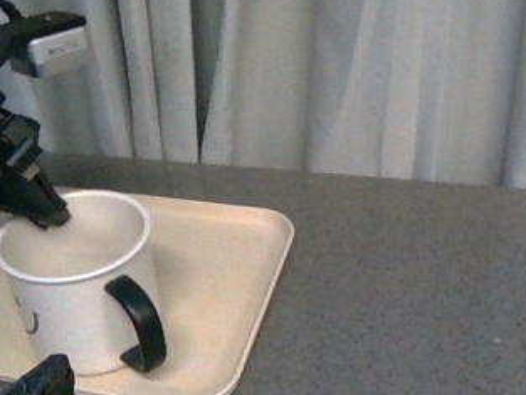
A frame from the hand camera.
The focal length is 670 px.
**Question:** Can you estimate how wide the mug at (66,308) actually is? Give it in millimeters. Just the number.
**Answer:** 84

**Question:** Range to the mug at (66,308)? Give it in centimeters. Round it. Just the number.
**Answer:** 39

